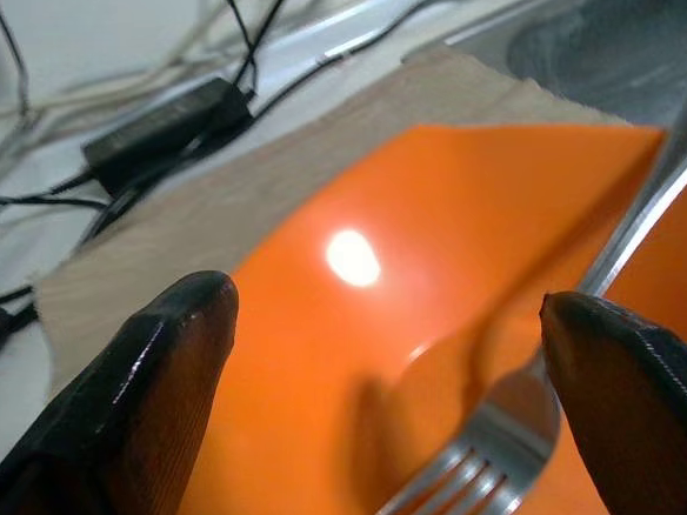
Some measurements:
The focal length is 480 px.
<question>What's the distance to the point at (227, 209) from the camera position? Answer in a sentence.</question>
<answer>Seen from the camera, the point at (227, 209) lies at a depth of 31.0 centimeters.</answer>
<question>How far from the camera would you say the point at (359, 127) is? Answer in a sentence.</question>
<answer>In camera coordinates, the point at (359, 127) has a depth of 34.0 centimeters.</answer>
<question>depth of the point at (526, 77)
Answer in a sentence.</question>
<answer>Along the camera's viewing axis, the point at (526, 77) is 41.1 centimeters out.</answer>
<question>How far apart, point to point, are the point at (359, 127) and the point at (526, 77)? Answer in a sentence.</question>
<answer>As the crow flies, the point at (359, 127) to the point at (526, 77) is 17.5 centimeters.</answer>
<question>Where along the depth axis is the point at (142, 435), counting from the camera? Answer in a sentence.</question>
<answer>Judging by eye, the point at (142, 435) is 6.3 centimeters from the camera.</answer>
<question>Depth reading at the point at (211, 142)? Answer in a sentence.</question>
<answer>Looking through the camera, the point at (211, 142) is about 38.3 centimeters away.</answer>
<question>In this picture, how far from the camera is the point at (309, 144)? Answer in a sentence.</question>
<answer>The range from the camera to the point at (309, 144) is 34.4 centimeters.</answer>
